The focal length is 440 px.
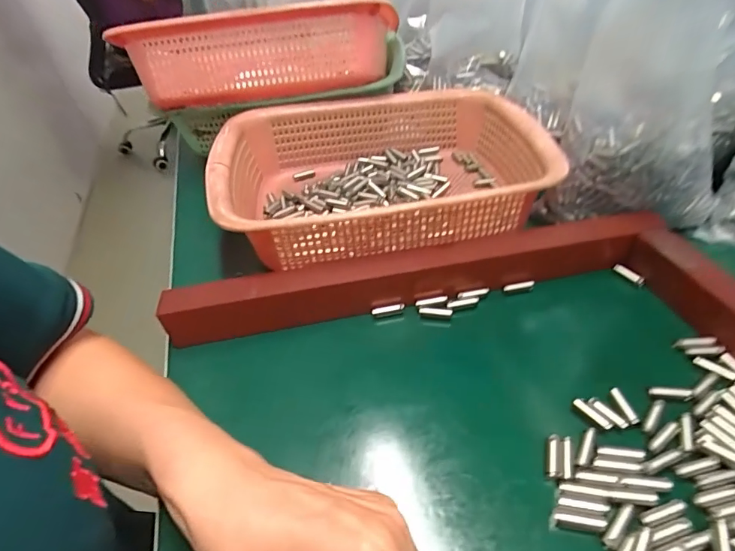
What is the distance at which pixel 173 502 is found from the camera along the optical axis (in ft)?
0.641

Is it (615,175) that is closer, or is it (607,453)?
(607,453)

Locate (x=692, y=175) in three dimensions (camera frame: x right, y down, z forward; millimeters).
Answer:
(270, -83, 342)

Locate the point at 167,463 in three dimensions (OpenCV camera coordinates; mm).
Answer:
(-90, 86, 210)

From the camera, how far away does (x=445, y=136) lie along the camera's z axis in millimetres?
512

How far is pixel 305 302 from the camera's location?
13.14 inches

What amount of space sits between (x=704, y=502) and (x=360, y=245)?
0.273 meters

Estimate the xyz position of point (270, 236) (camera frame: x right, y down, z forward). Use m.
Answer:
(-0.072, -0.029, 0.340)

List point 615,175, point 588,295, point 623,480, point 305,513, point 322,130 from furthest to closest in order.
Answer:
point 322,130 > point 588,295 > point 615,175 > point 623,480 > point 305,513

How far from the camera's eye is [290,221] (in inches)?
12.74

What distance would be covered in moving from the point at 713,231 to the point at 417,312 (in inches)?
11.20

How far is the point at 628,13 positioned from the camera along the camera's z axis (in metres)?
0.334

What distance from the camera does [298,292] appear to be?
32.7 cm

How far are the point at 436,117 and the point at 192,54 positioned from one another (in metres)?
0.257

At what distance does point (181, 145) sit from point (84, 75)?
1.842 m

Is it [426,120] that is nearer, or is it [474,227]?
[474,227]

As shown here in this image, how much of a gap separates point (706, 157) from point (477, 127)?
0.229 meters

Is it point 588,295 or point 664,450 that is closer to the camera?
point 664,450

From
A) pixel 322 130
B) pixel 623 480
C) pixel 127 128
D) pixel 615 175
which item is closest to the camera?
pixel 623 480

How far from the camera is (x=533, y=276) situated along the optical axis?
35.5 cm

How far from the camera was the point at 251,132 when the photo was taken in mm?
474

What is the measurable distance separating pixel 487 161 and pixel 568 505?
0.369 m

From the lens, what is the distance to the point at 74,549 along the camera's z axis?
0.148 m
